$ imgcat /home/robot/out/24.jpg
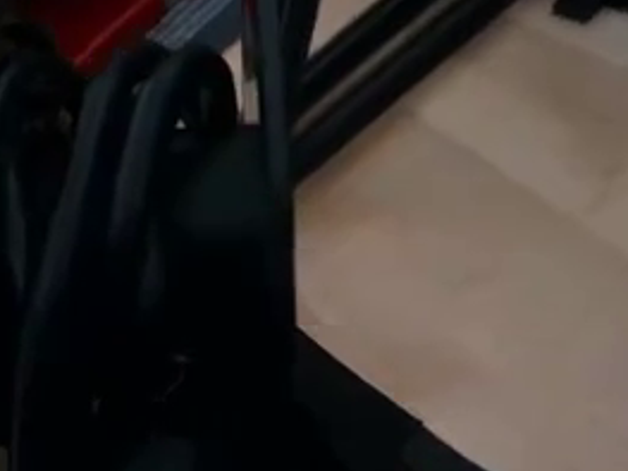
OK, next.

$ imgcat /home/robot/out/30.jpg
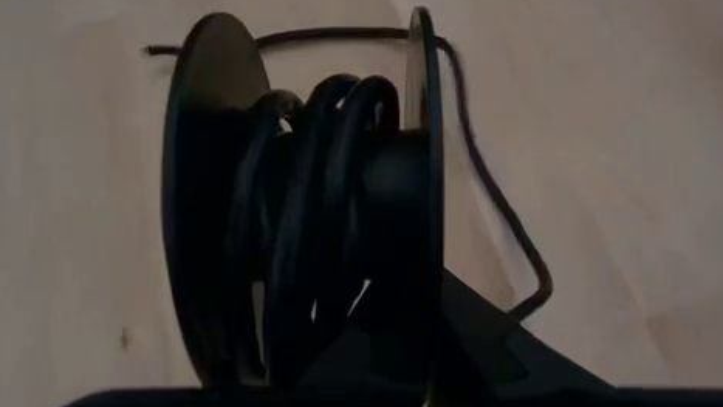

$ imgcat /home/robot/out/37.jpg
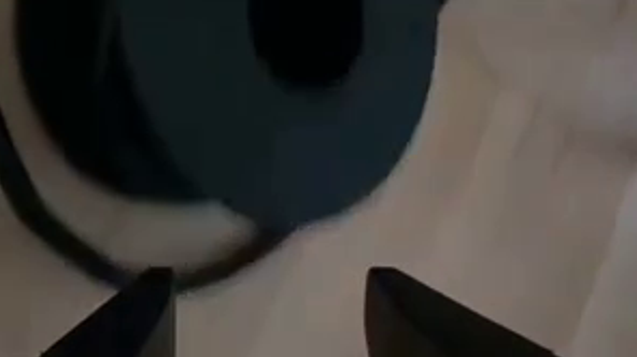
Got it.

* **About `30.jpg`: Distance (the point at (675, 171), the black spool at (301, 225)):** 0.19 metres
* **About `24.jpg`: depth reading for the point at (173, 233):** 0.09 metres
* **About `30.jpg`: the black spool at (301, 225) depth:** 0.09 metres
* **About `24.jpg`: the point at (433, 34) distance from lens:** 0.51 metres
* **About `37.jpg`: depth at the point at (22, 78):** 0.11 metres
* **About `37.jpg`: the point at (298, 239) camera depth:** 0.16 metres
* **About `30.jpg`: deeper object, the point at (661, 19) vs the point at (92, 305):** the point at (661, 19)
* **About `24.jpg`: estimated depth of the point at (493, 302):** 0.40 metres
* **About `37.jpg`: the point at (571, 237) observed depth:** 0.24 metres
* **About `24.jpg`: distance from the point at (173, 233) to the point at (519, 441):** 0.30 metres
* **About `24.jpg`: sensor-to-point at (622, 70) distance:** 0.45 metres
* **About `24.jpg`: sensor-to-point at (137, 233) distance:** 0.09 metres
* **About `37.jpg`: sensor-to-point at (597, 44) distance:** 0.24 metres
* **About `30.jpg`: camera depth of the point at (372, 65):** 0.23 metres
